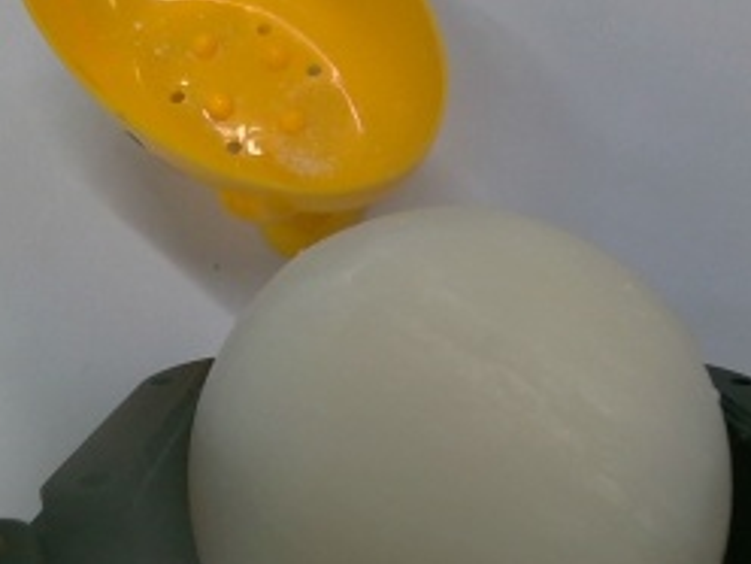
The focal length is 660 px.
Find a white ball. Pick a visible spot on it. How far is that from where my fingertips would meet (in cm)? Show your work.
Where the fingertips would meet: pixel (438, 398), depth ~ 11.2 cm
White ball: pixel (461, 471), depth ~ 6.8 cm
Forward = object depth - fingertip depth = 6.8 - 11.2 = -4.4 cm
Right of the fingertips ~ -0.1 cm
Down from the fingertips ~ 0.5 cm
Distance = sqrt(forward**2 + right**2 + down**2) = sqrt((-4.4)**2 + (-0.1)**2 + 0.5**2) = 4.4 cm
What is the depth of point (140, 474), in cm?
7.1
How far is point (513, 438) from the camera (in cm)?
6.8
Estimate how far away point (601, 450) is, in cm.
6.8
